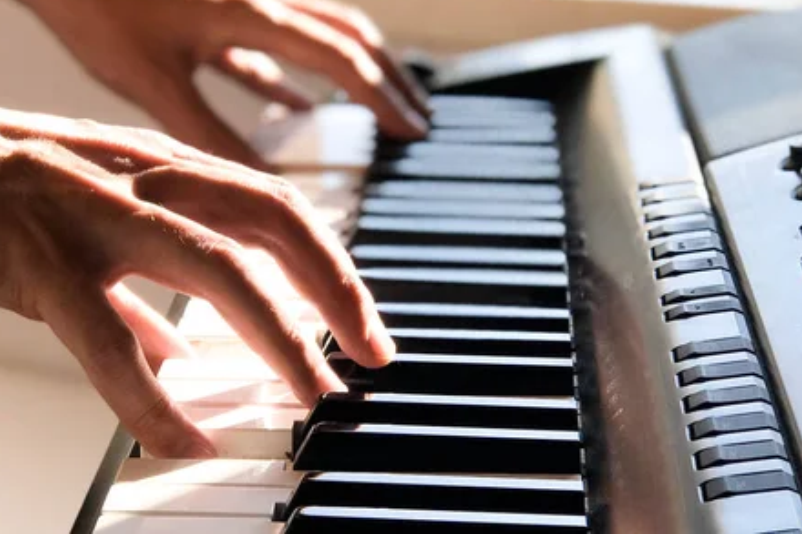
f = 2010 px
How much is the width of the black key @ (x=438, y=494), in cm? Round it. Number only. 1
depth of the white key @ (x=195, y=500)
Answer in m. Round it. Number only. 0.58
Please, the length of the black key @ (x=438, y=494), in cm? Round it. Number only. 8
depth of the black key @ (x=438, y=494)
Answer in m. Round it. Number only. 0.57
